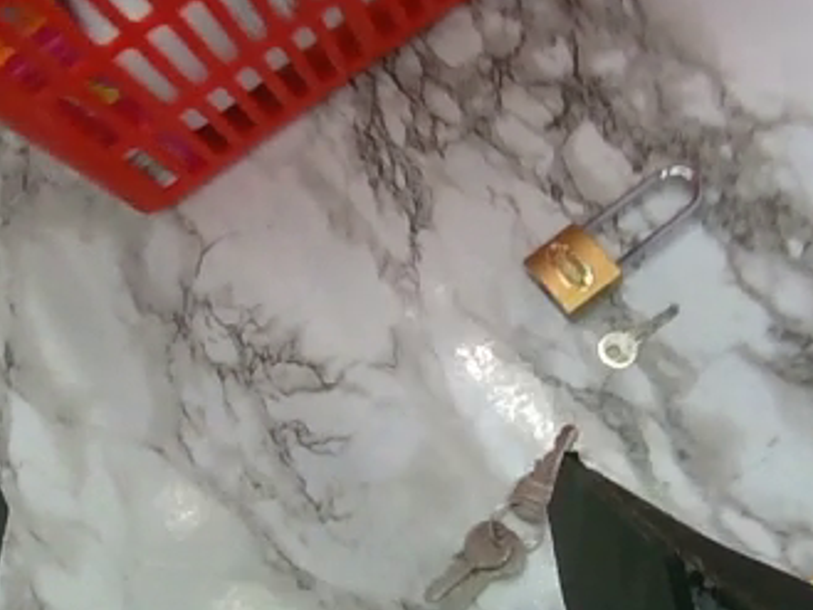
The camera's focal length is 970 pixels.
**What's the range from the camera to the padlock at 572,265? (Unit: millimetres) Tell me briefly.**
The estimated depth of the padlock at 572,265 from the camera is 378 millimetres.

